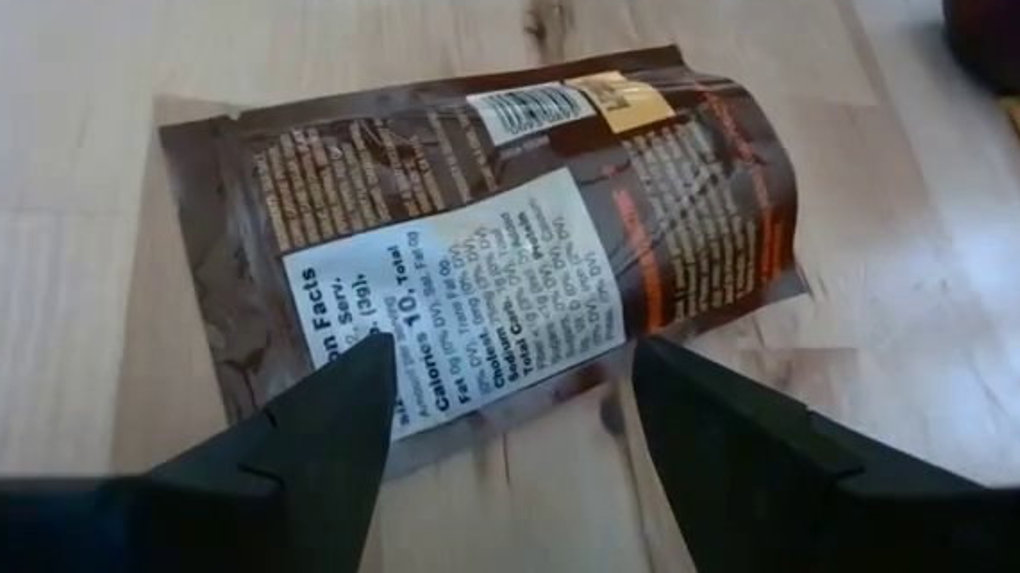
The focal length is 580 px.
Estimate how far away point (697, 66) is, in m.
0.176
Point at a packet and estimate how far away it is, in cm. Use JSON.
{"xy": [527, 216], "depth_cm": 11.5}
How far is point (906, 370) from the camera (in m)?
0.154
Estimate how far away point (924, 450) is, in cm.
14.6
